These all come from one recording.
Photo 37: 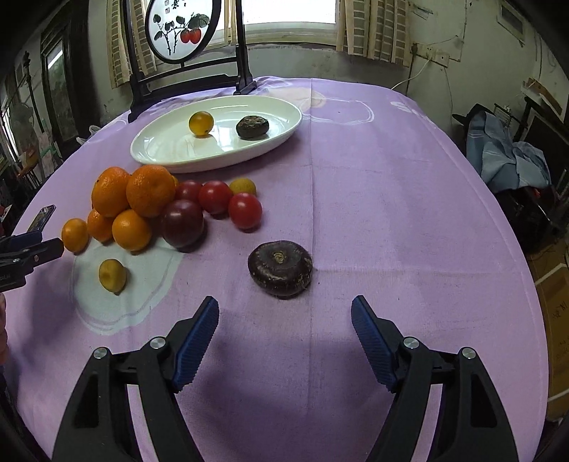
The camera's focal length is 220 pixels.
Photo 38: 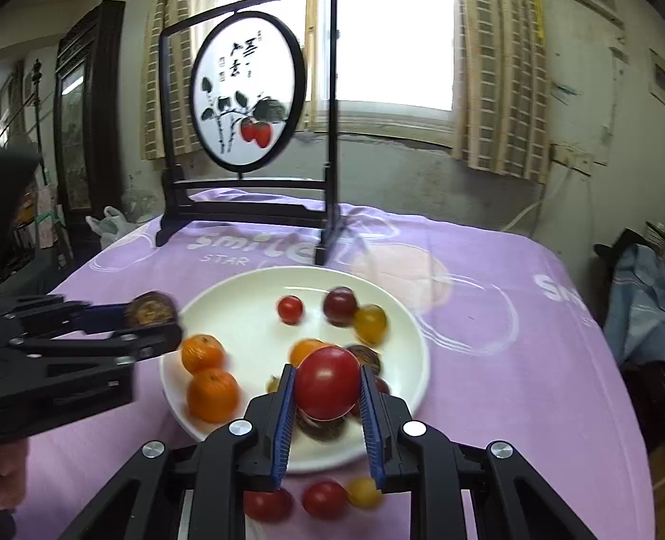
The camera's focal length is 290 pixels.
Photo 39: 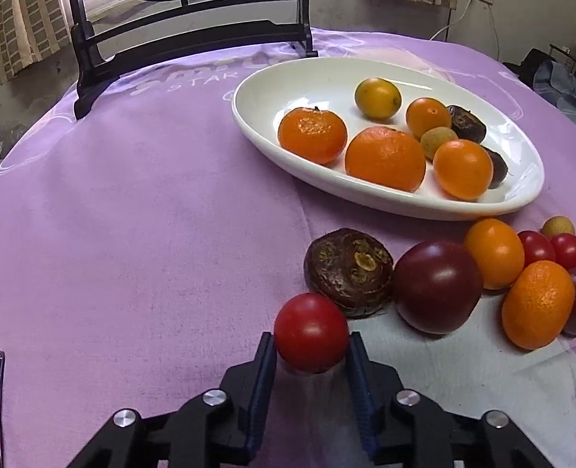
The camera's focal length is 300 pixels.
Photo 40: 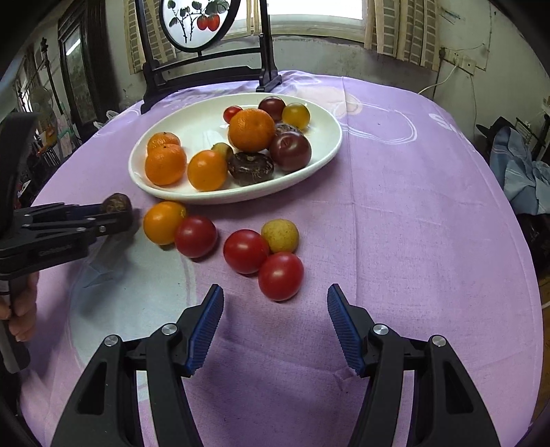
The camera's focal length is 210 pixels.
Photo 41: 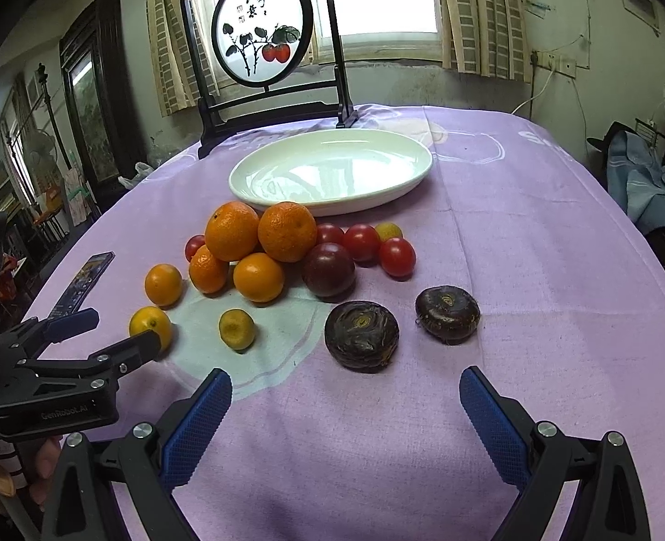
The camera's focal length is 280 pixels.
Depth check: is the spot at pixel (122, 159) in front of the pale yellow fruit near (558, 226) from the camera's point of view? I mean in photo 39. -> no
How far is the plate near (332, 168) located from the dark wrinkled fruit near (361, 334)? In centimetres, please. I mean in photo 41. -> Estimated: 27.7 centimeters.
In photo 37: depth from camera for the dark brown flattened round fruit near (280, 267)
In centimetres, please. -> Maybe 13.5 centimeters.
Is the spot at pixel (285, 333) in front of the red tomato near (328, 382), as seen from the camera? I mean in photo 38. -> no
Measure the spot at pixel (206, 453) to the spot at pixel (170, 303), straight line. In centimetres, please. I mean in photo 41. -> Around 14.1 centimeters.
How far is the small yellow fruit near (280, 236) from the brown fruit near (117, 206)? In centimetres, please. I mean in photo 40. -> ~15.6 centimeters
